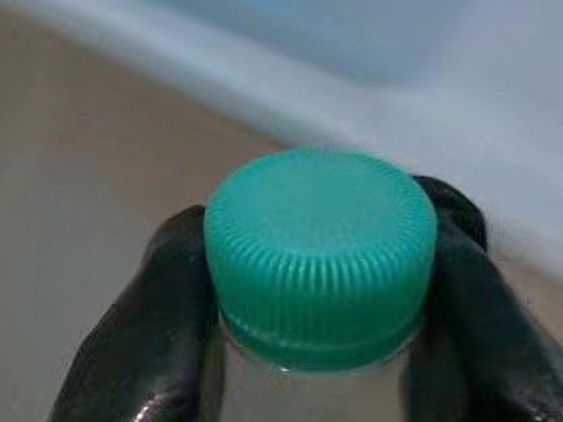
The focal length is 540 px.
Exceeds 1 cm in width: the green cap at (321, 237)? Yes
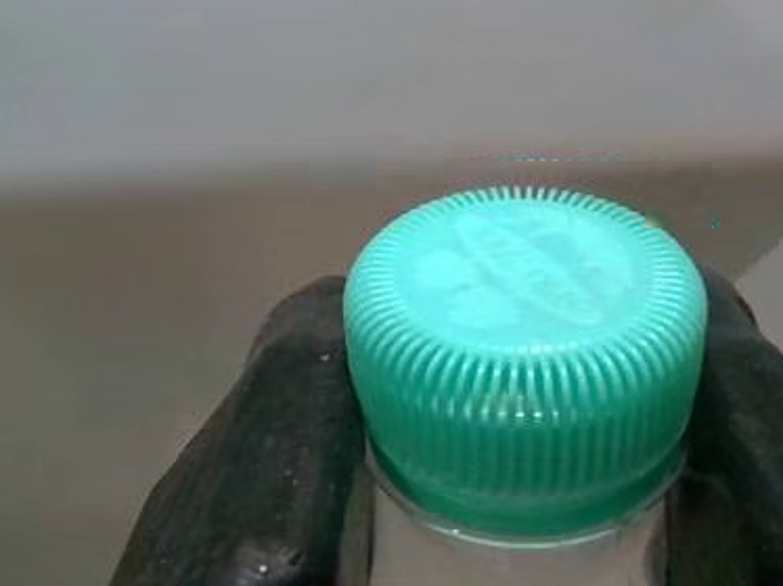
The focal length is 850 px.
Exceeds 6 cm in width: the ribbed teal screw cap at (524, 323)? No
